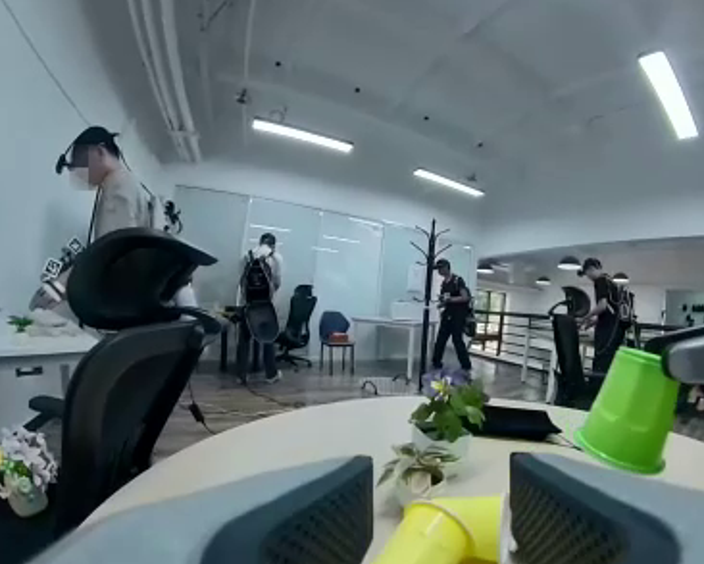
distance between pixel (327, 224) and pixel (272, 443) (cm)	437
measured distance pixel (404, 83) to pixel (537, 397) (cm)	424
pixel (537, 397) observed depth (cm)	274
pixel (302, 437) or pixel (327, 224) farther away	pixel (327, 224)
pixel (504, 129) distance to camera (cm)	369
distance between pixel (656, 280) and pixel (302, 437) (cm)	496
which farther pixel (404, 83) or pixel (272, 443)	pixel (404, 83)
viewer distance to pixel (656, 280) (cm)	272
